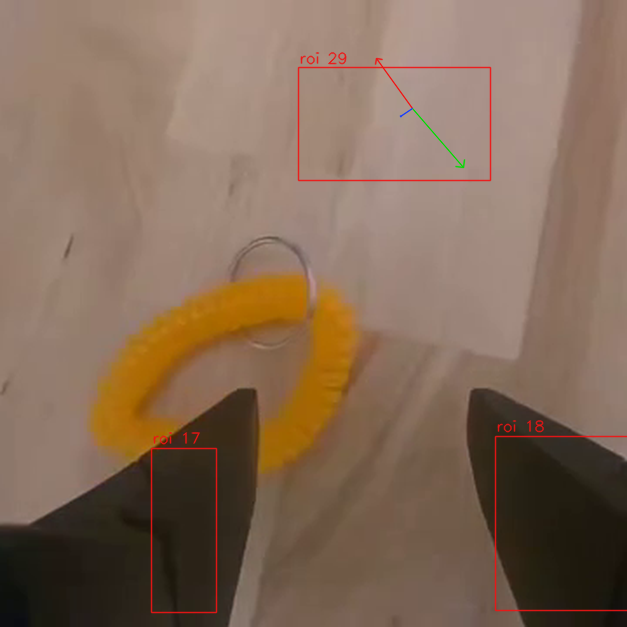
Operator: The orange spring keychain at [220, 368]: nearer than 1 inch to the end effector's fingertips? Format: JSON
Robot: {"answer": false}
